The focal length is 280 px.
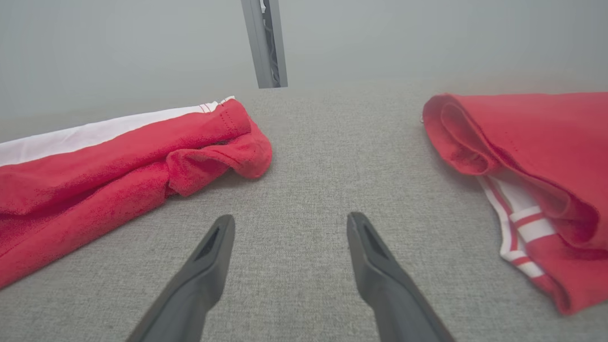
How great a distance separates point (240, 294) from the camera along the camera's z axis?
0.138 metres

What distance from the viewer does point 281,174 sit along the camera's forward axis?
21.1 cm

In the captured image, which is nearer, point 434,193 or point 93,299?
point 93,299

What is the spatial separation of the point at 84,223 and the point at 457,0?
2.223ft

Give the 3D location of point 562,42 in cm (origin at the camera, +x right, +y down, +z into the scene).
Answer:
(51.4, -25.5, 58.7)

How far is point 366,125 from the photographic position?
262 millimetres

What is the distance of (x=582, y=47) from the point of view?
58.8 cm

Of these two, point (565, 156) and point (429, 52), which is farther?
point (429, 52)

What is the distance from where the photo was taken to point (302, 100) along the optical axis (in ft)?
1.071

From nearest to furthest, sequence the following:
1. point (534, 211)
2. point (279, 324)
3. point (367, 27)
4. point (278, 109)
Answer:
point (279, 324)
point (534, 211)
point (278, 109)
point (367, 27)

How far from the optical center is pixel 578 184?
13.6 cm

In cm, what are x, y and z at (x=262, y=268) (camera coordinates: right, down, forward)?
(-2.3, 5.3, 14.9)

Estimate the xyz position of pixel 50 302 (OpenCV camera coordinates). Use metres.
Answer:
(-0.145, 0.074, 0.140)

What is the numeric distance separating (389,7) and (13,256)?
65.7 centimetres

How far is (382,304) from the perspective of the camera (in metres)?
0.073

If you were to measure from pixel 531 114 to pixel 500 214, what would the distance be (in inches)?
2.85

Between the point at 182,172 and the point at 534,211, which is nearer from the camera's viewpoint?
the point at 534,211

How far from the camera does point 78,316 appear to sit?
134 mm

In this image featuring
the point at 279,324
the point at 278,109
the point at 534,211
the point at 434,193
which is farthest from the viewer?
the point at 278,109

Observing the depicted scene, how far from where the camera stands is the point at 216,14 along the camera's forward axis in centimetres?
59.8

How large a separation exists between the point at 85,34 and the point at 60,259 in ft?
2.238

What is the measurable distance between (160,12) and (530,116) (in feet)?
2.221

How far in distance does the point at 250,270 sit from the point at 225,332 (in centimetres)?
3.3
